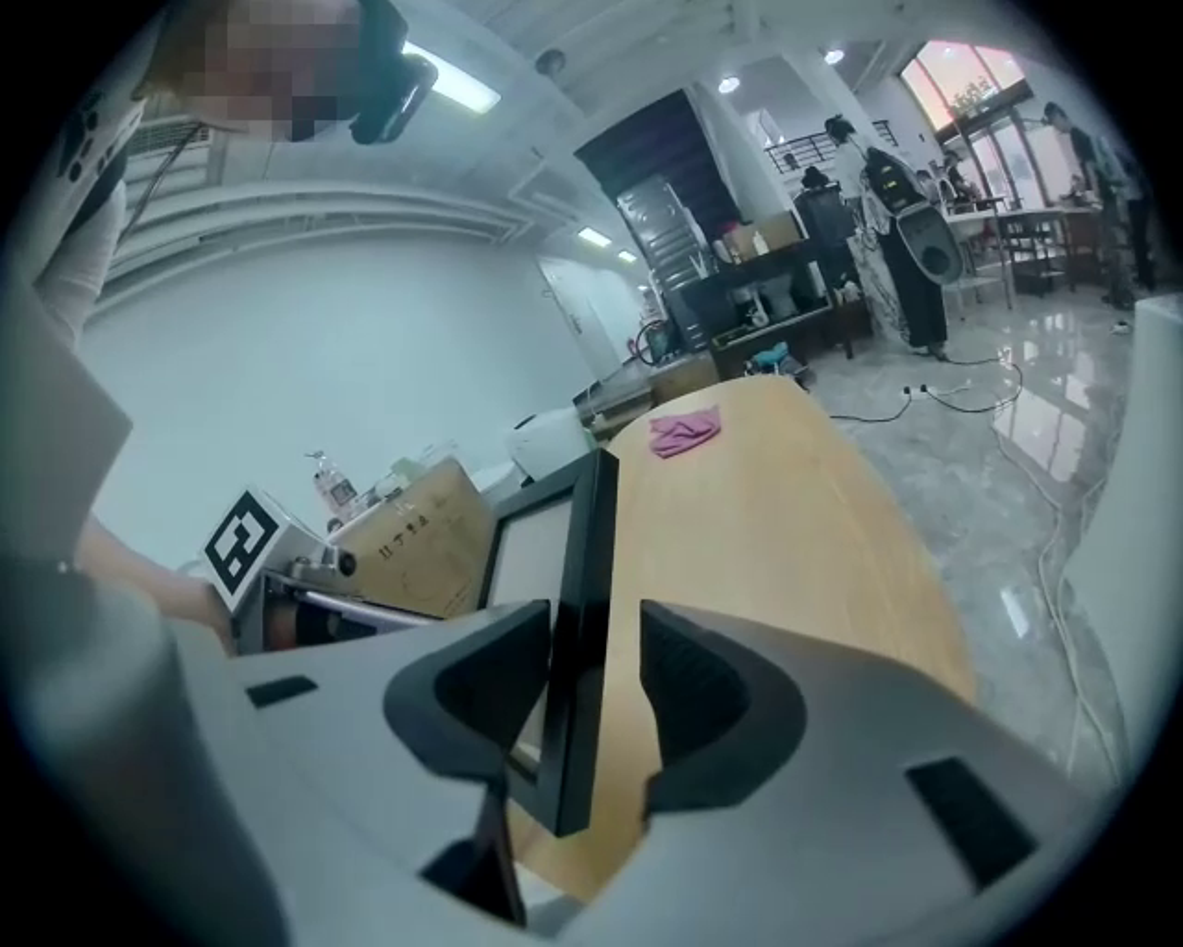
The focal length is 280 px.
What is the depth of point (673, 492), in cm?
42.5
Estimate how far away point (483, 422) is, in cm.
208.8
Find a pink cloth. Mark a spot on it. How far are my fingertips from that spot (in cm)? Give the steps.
Where the fingertips would meet: at (571, 603), depth ~ 10.7 cm
Pink cloth: at (679, 431), depth ~ 56.8 cm
Ahead = object depth - fingertip depth = 56.8 - 10.7 = 46.1 cm
Right of the fingertips ~ 19.7 cm
Down from the fingertips ~ -13.7 cm
Straight-line distance = sqrt(ahead**2 + right**2 + down**2) = sqrt(46.1**2 + 19.7**2 + (-13.7)**2) = 52.0 cm
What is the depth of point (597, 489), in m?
0.113
